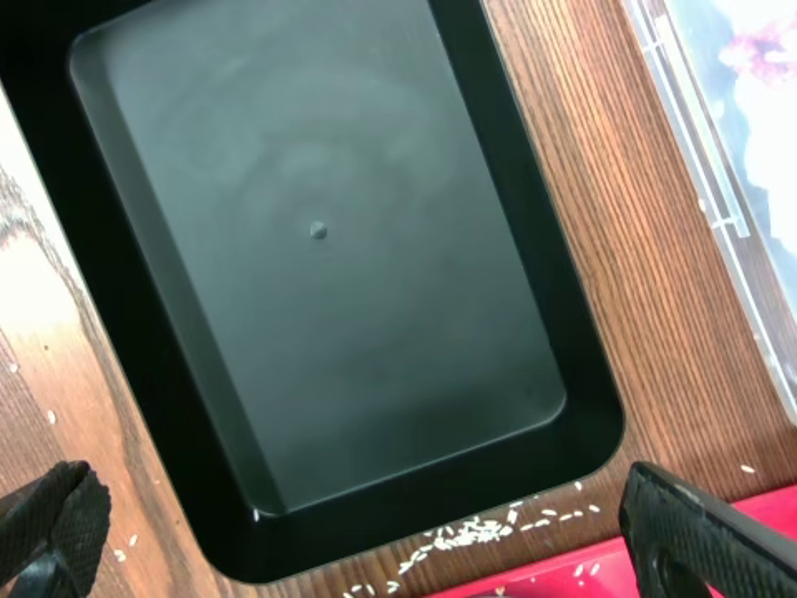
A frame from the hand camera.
claw alignment to the black tray near <281, 142>: Left: 3.9 cm; up: 2.7 cm
forward gap from the fingertips along the gripper's axis to the black tray near <281, 142>: 18.8 cm
